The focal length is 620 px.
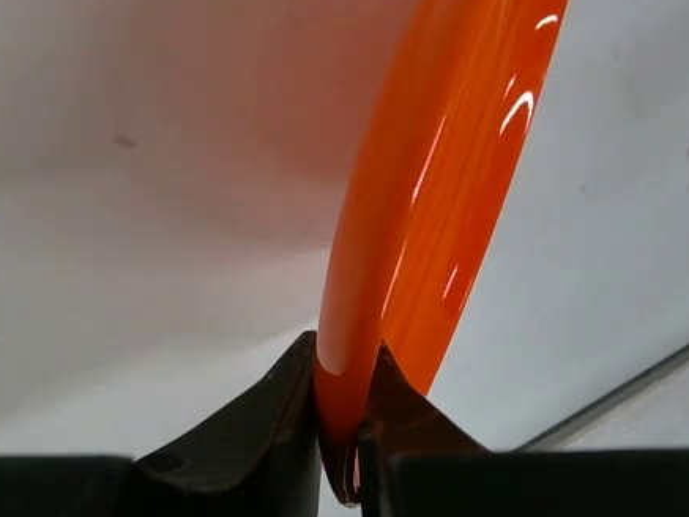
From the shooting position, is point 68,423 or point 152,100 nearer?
point 152,100

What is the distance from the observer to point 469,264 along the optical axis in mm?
181

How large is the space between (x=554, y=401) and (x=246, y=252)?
0.900ft

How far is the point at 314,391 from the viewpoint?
0.341ft

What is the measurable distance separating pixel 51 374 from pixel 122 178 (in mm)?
70

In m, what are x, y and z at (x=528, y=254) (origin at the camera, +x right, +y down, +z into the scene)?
(0.084, -0.002, 0.277)

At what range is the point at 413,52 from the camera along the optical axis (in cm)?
8.2

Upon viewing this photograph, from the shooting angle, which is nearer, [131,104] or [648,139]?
[131,104]

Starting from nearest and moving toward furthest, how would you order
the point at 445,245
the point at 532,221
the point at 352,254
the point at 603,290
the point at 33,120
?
the point at 352,254 < the point at 33,120 < the point at 445,245 < the point at 532,221 < the point at 603,290

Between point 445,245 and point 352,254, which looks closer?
point 352,254

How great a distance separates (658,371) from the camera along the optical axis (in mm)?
462

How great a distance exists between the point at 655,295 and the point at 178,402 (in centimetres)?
29.5

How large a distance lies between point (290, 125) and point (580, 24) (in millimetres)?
109

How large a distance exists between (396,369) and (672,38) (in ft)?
0.66

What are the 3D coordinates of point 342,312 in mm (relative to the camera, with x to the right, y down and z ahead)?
(0, 8, 86)

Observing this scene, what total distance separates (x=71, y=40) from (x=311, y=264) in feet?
0.34

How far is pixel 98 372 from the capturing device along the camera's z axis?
7.80 inches

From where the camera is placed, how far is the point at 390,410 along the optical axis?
0.09m

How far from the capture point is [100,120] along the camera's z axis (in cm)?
15.2

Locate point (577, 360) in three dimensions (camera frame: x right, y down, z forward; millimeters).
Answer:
(144, 63, 374)

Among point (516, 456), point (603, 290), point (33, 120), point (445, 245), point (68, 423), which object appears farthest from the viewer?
point (603, 290)

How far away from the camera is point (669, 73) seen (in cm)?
24.9

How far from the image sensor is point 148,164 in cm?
16.4
